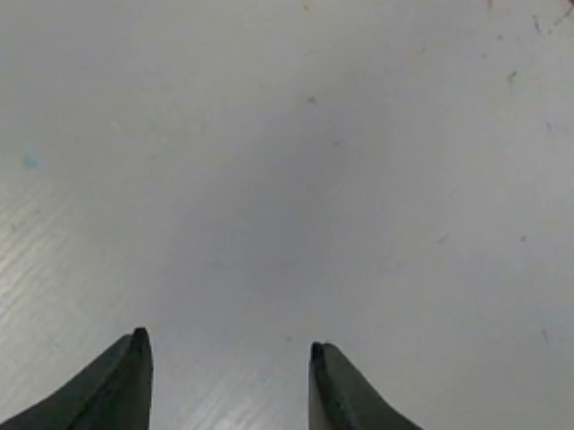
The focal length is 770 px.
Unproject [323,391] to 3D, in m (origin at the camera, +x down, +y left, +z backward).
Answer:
(0.027, -0.005, -0.115)

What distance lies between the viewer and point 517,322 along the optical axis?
38.3 centimetres

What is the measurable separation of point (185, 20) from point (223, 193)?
7.9 cm

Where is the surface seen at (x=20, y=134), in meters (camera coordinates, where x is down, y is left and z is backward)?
(-0.034, 0.115, -0.330)

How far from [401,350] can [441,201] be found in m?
0.074

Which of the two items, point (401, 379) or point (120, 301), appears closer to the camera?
point (120, 301)

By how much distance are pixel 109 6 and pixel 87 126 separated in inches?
2.11

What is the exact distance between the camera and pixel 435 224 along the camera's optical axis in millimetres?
374

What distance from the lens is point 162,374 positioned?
340mm

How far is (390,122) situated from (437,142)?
26 millimetres

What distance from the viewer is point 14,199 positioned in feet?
1.076

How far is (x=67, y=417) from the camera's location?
9.8cm

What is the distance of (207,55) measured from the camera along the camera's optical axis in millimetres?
351

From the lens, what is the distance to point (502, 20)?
0.387 meters

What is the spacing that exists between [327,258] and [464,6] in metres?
0.140

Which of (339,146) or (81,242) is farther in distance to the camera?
(339,146)

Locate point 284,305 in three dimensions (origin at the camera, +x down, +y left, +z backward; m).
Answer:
(0.042, 0.002, -0.355)

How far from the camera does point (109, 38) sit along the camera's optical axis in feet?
1.118

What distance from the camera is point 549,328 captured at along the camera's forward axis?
1.269ft

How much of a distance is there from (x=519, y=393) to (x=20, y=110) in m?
0.272

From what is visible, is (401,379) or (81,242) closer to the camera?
(81,242)
